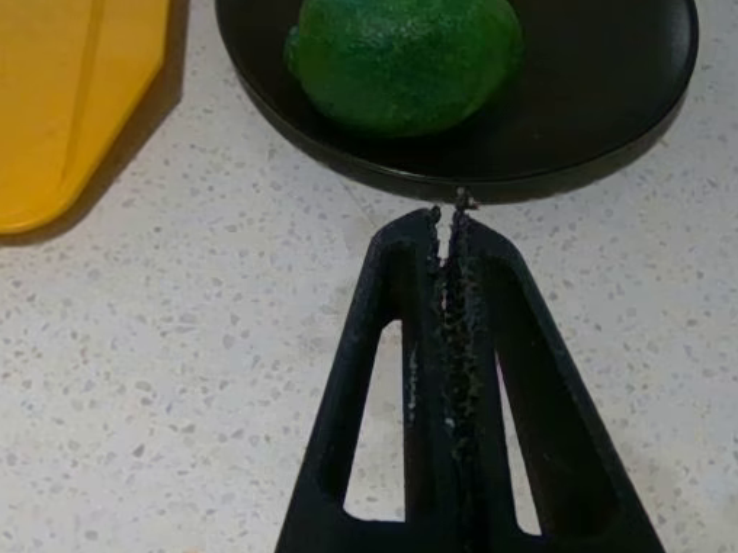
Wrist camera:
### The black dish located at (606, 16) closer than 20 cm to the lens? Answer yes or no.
no

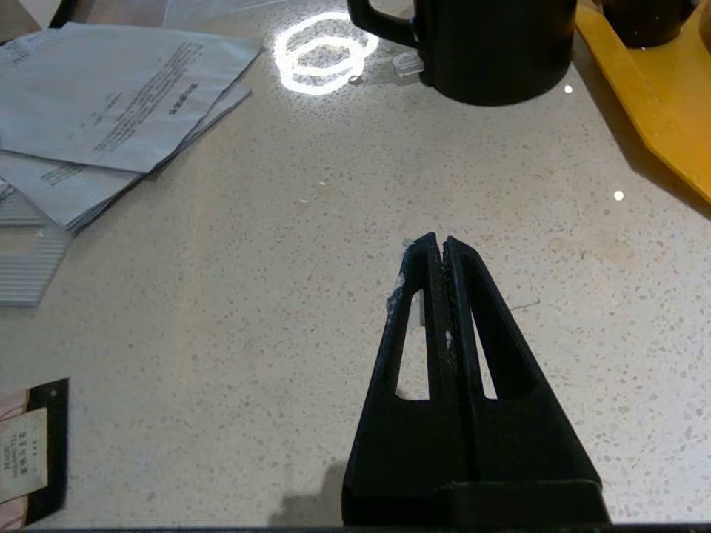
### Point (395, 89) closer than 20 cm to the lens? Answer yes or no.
no

